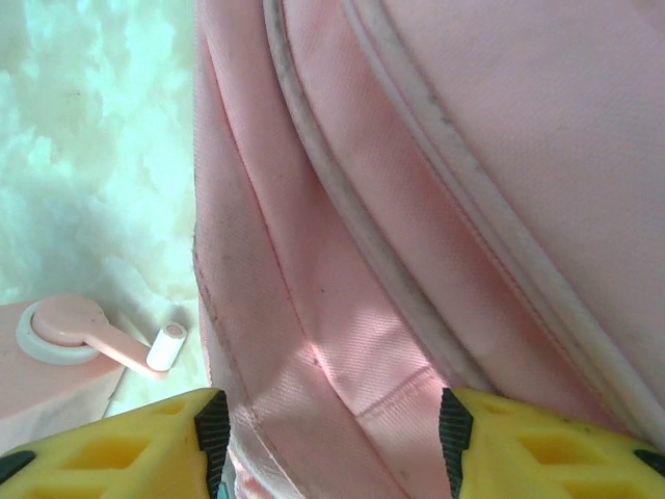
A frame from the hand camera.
the cube-like box at [57, 379] depth (from camera) (cm): 17.2
distance between the spot at [295, 448] and the cube-like box at [57, 379] (cm): 12.9
the backpack at [436, 156] z distance from camera (cm): 7.7
larger camera distance the spot at [295, 448] or the spot at [402, 45]: spot at [295, 448]
the spot at [476, 63] ↔ the backpack at [436, 156] distance (cm): 1.7
point-to-point distance the spot at [234, 252]–the spot at [402, 45] (cm): 5.9
the spot at [234, 252] z distance from camera (cm): 10.1
further back: the spot at [611, 406] or the spot at [218, 110]: spot at [218, 110]
